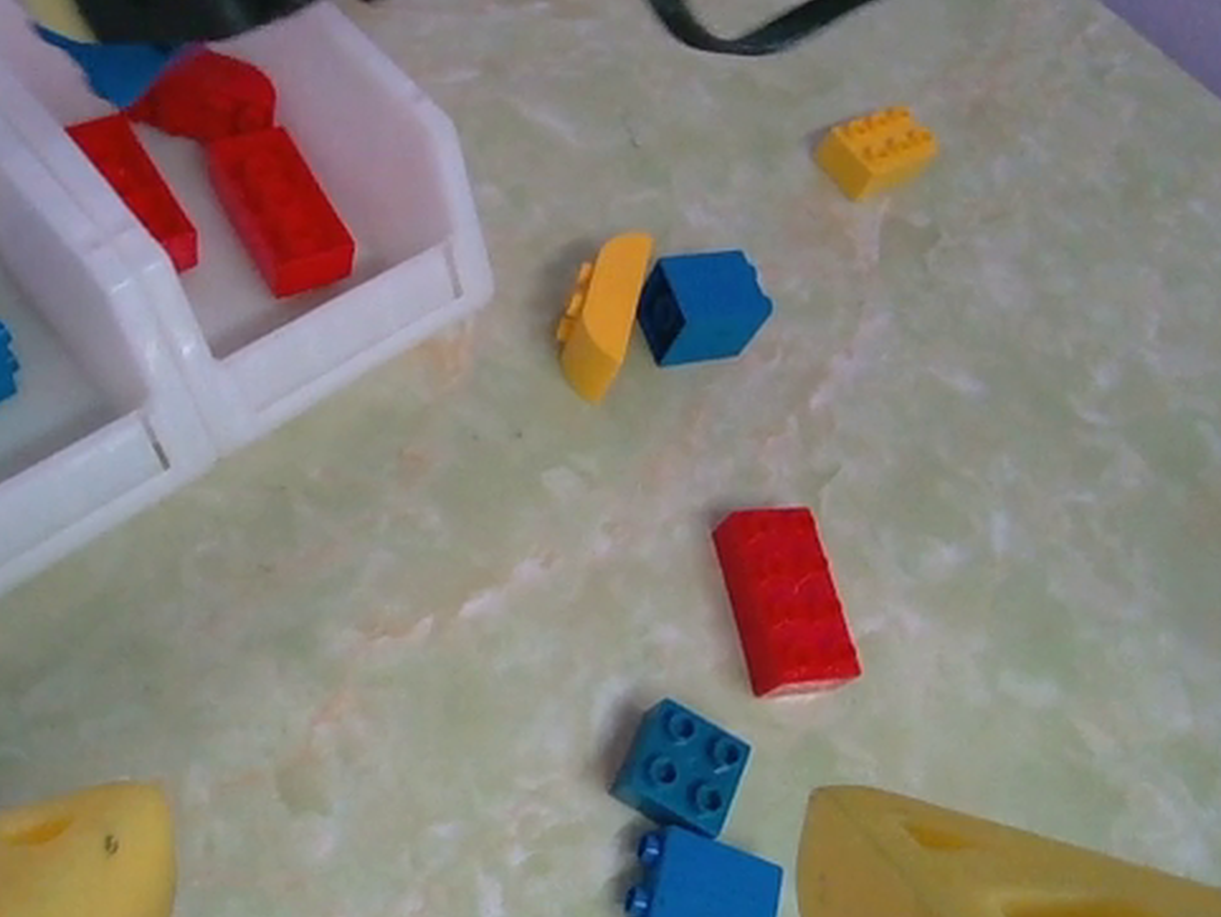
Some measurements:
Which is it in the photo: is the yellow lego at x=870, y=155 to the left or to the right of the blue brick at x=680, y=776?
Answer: right
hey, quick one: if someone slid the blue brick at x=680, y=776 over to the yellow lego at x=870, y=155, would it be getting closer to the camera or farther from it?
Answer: farther
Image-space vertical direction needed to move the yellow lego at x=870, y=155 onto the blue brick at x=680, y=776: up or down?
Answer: down
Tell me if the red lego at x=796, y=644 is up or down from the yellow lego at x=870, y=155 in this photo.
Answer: down
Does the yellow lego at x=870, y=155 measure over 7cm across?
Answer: no
